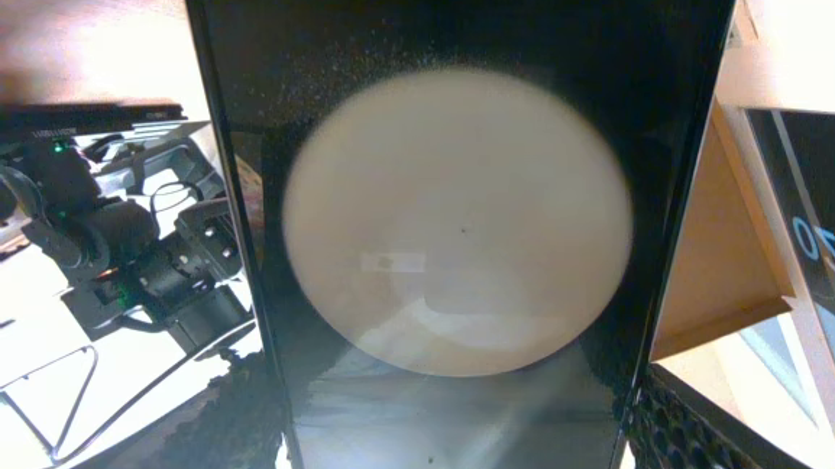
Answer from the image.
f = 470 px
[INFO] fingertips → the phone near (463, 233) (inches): 1.5
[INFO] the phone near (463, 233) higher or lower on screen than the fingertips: higher
